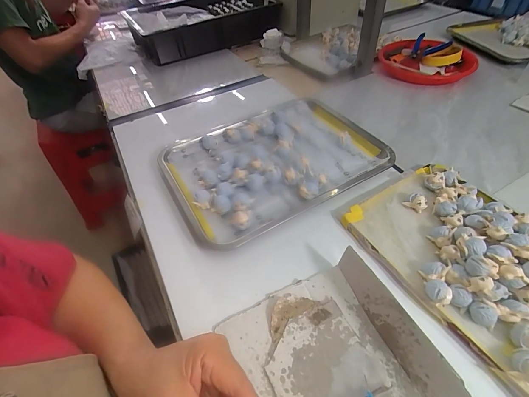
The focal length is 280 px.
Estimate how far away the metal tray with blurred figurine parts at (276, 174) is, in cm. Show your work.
Edges: (193, 235), (378, 138)
Real size ~ 35.9 cm
Size in pixels = sqrt((378 - 193)**2 + (235 - 138)**2) = 209 px
Depth = focal length * real size / size in pixels = 280 * 35.9 / 209 = 48.1 cm
